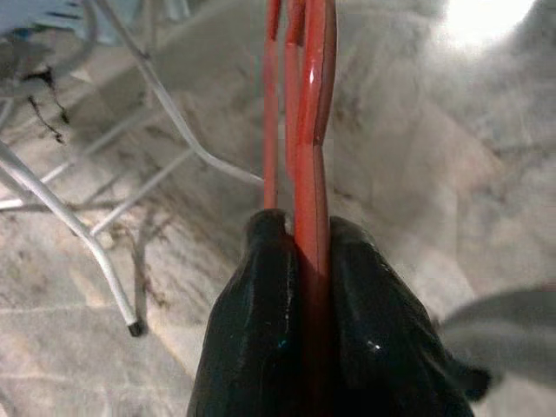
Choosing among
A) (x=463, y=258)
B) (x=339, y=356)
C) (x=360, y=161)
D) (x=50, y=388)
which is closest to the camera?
(x=339, y=356)

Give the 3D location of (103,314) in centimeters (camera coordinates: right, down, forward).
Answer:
(-42.0, 24.8, 82.1)

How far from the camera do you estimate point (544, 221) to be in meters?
0.961

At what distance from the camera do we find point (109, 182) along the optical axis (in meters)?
1.009

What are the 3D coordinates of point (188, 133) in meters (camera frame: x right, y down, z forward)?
(-0.235, -0.185, 0.879)

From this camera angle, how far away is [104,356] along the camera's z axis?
2.547 feet

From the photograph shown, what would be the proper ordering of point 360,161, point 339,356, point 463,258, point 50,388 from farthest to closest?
point 360,161 → point 463,258 → point 50,388 → point 339,356

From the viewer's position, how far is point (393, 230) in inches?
36.95

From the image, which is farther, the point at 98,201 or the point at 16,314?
the point at 98,201

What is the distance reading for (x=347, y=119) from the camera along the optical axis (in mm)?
1152

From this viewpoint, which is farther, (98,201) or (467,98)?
(467,98)

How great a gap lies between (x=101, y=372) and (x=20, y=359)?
0.610 feet

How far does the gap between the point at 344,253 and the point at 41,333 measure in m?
0.965

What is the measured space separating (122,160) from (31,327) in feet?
1.616

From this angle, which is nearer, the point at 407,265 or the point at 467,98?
the point at 407,265

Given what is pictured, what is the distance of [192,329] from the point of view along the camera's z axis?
0.805 meters

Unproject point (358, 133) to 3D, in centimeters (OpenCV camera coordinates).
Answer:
(23.7, -23.5, 111.9)

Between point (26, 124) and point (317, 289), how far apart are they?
138.3 centimetres

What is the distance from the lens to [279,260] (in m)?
0.066

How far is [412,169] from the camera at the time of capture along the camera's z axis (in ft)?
3.427

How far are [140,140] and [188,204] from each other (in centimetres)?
29.9

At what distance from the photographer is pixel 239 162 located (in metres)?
1.049

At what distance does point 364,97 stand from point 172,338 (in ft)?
3.113
